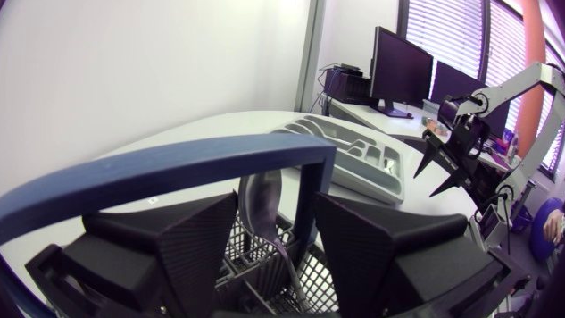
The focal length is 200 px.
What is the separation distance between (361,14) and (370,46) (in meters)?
0.353

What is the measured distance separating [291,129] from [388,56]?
91.6 centimetres

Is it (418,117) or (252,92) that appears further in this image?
(418,117)

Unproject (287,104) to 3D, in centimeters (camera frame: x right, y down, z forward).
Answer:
(3.6, -35.0, 128.0)

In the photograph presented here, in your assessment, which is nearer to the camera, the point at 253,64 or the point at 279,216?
the point at 279,216

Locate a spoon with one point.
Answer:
(261, 196)

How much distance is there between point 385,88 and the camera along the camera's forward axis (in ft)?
3.595

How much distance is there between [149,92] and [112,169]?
1.948ft

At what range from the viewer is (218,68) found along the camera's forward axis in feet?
2.266

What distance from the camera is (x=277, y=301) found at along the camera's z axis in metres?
0.192

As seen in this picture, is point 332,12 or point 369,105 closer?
point 369,105

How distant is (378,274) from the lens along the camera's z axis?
0.049 m

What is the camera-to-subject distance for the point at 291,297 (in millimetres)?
191

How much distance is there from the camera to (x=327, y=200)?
0.088m

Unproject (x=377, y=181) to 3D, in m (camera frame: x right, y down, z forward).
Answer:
(0.230, 0.058, 0.453)

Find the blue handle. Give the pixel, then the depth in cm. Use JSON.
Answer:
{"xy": [167, 168], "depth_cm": 4.9}

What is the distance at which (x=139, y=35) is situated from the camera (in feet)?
1.218

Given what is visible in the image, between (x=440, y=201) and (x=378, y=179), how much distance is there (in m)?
0.210

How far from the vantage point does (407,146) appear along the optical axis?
0.738 m
